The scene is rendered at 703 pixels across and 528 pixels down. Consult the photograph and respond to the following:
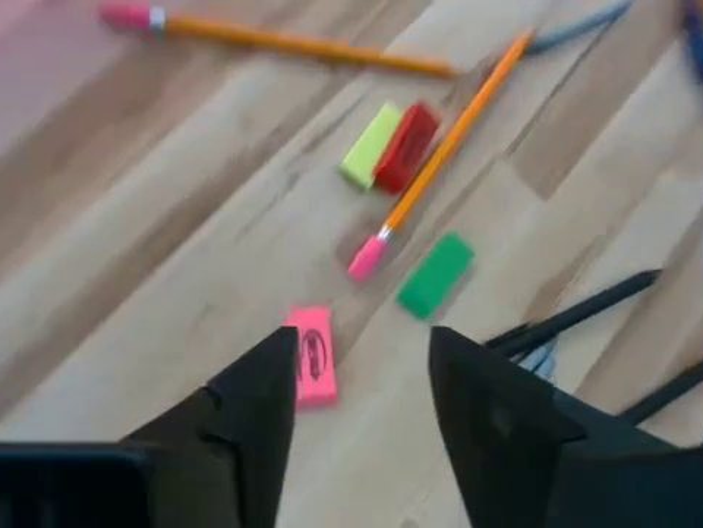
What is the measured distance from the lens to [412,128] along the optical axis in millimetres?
259

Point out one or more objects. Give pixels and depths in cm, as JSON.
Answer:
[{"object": "yellow eraser", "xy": [371, 144], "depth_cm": 26.2}, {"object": "small green eraser block", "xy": [434, 275], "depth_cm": 26.4}, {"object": "small flat pink eraser", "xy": [312, 354], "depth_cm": 24.0}, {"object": "small red block", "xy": [409, 144], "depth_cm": 25.9}]

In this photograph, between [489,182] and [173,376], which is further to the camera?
[489,182]

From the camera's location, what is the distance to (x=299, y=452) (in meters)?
0.238

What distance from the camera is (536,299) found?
0.938 feet

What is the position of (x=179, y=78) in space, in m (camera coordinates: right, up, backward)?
(-0.088, 0.095, -0.239)

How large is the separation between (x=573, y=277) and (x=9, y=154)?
0.312 m

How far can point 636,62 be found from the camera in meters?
0.326

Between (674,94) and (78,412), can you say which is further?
(674,94)

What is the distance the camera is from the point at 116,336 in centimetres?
21.9

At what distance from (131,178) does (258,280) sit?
0.080 m

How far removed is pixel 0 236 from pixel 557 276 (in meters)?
0.298

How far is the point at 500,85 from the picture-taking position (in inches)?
11.57

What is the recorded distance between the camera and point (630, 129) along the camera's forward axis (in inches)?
12.57

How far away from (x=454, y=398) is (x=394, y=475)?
182 millimetres

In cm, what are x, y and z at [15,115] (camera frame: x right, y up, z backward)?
(-15.9, 7.0, -21.6)

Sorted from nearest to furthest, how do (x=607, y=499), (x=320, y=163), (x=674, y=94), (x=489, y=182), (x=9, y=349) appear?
(x=607, y=499)
(x=9, y=349)
(x=320, y=163)
(x=489, y=182)
(x=674, y=94)

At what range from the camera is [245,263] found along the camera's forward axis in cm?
23.9
